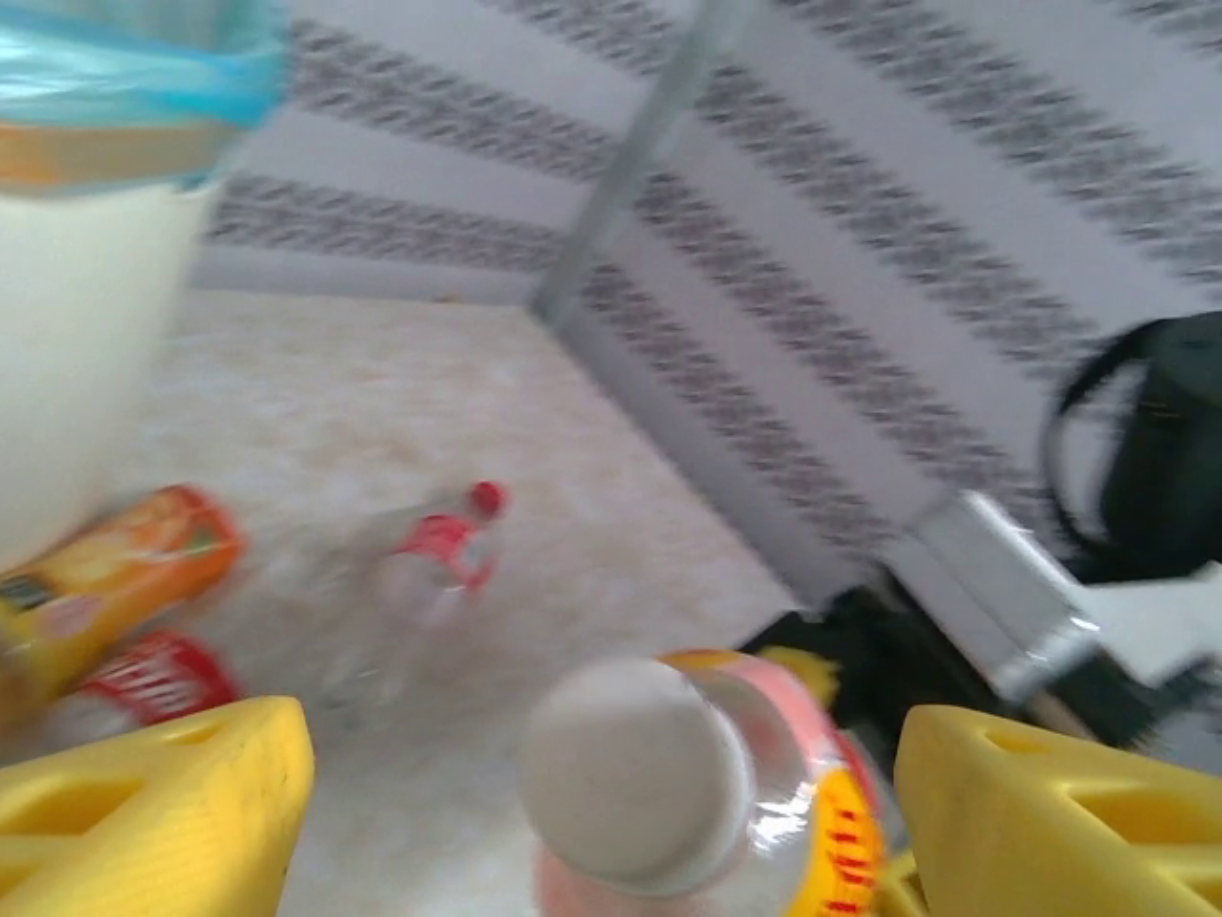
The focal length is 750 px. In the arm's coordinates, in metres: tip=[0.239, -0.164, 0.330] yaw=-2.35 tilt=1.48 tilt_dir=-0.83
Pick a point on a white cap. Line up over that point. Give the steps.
White cap: pixel (640, 774)
Spot straight below the gripper: (559, 788)
Error right in the picture ≈ 0.008 m
Error up in the picture ≈ 0.001 m
Picture right, in the arm's axes = (cos(yaw), sin(yaw)) = (cos(-2.35), sin(-2.35)) = (-0.703, -0.711)
Picture up, in the arm's axes = (-sin(yaw), cos(yaw)) = (0.711, -0.703)
Move = error right * picture right + error up * picture up = 0.008 * (-0.703, -0.711) + 0.001 * (0.711, -0.703) = (-0.005, -0.006) m
Target = tip + move = (0.239, -0.164) + (-0.005, -0.006) = (0.234, -0.170) m
Length of the move = sqrt((-0.005)^2 + (-0.006)^2) = 0.008 m
Already lined up (within 0.02 m)? 0.008 < 0.02, so yes
